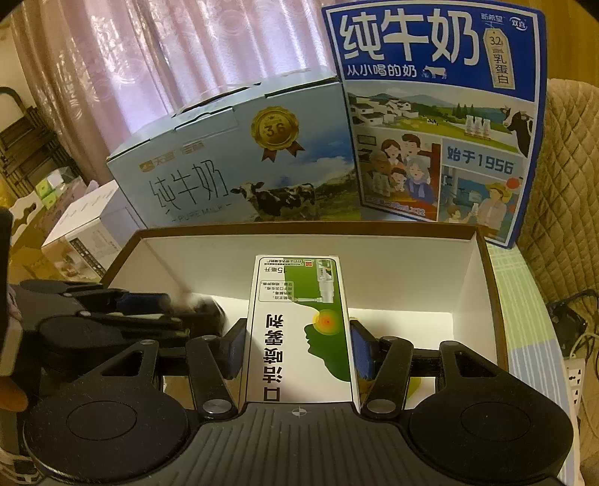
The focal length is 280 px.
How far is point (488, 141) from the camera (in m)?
0.21
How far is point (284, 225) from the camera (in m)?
0.22
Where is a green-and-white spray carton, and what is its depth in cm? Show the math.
Location: (300, 325)
Endpoints: (247, 329), (349, 330)
Size in the image = sqrt((349 - 247)^2 + (330 - 329)^2) = 102 px
Physical size: about 4.7 cm
Depth = focal length * physical size / size in the image = 280 * 4.7 / 102 = 12.9 cm
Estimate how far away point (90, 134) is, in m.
1.15
